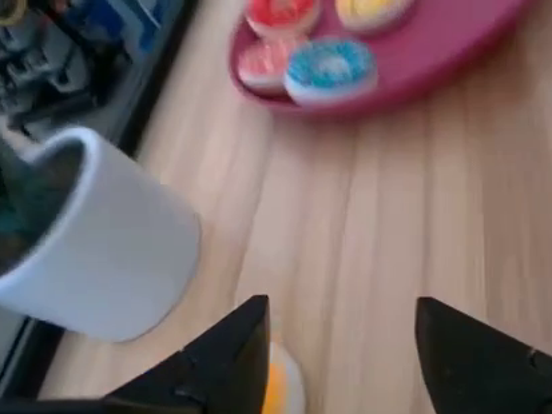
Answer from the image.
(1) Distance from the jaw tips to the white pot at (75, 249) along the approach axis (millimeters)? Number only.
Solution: 81
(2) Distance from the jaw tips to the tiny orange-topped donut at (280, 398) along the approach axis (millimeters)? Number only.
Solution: 33
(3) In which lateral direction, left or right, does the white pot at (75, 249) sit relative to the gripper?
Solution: left
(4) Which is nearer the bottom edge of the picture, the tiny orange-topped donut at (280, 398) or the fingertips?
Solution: the tiny orange-topped donut at (280, 398)
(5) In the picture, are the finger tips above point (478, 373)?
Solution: yes
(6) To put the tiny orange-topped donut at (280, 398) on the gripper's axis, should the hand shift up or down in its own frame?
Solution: down
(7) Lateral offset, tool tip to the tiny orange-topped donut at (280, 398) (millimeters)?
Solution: 20 left
